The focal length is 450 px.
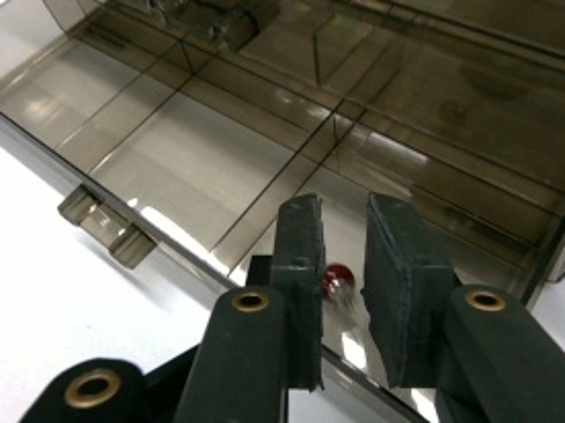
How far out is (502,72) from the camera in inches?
3.37

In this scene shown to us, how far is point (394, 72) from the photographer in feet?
0.340

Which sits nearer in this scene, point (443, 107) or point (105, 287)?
point (443, 107)

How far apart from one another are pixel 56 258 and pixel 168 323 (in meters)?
0.050

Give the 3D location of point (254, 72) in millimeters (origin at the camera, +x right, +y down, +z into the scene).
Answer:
(-10, -52, 165)

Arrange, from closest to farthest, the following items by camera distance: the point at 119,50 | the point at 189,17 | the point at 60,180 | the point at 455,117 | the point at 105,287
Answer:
the point at 455,117, the point at 189,17, the point at 105,287, the point at 60,180, the point at 119,50

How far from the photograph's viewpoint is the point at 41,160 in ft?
0.597

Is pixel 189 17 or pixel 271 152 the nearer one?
pixel 189 17

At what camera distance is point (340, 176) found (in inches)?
6.10

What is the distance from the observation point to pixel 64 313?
14.6 centimetres

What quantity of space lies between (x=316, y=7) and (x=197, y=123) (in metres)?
0.087

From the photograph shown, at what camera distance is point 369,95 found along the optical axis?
4.54 inches

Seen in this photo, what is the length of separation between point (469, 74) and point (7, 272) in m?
0.158

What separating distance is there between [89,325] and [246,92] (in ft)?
0.324

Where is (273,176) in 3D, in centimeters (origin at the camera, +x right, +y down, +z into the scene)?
(-0.3, -1.3, 15.9)

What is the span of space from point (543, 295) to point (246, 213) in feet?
0.311

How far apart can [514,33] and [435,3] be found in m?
0.016

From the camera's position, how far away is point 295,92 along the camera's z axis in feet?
0.546

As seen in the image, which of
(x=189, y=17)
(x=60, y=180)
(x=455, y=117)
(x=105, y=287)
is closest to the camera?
(x=455, y=117)

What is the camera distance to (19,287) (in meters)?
0.154

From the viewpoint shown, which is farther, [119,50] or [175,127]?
[119,50]

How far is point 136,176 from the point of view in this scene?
169 mm

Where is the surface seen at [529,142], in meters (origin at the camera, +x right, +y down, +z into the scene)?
(0.054, -0.015, 0.095)
